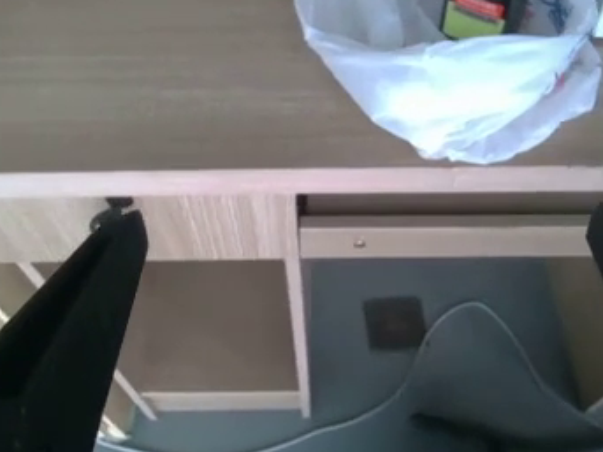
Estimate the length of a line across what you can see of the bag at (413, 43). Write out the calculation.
Physical size ≈ 19.2 cm
Endpoints: (310, 43), (589, 43)
Apparent size = 589 − 310 = 279 px
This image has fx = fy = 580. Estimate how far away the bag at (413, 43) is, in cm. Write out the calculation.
Depth = focal length × physical size / apparent size = 580 × 19.2 / 279 = 39.9 cm
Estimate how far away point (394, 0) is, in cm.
50.4
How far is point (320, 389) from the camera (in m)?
1.048
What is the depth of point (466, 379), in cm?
104.9
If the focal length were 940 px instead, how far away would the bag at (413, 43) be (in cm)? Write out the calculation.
Depth = focal length × physical size / apparent size = 940 × 19.2 / 279 = 64.7 cm
